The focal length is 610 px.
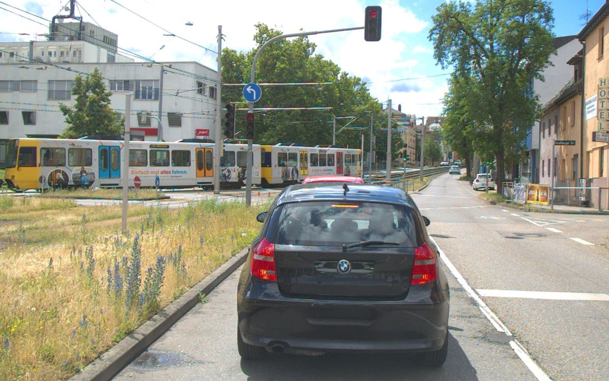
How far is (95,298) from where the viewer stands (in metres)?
6.54

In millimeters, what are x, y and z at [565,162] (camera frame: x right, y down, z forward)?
(15827, -1637, 36481)

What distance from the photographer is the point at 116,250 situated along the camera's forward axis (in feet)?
31.9

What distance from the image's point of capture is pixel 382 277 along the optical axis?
436cm

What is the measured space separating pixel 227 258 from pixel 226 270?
2.90 feet

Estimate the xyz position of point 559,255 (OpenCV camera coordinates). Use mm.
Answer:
(5015, 1220, 11878)

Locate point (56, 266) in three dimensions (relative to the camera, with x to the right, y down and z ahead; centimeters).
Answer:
(-355, 103, 884)

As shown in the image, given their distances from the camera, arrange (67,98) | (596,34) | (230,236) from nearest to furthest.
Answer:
(230,236) < (596,34) < (67,98)

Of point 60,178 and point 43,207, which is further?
point 60,178

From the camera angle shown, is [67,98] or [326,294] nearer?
[326,294]

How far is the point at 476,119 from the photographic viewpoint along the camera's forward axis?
38.3 m

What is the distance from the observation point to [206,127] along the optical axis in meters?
72.0

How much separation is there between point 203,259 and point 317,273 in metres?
4.91

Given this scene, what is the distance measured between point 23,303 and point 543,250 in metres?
10.2

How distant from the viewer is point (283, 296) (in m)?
4.47

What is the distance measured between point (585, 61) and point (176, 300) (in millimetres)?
29929

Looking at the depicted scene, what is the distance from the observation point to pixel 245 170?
48.0m

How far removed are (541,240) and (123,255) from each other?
391 inches

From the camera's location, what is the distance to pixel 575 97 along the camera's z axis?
109 feet

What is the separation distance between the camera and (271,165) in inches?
1981

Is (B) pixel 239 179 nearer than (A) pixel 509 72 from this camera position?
No

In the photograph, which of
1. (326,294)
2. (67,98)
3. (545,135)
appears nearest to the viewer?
(326,294)

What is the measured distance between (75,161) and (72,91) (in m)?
23.8
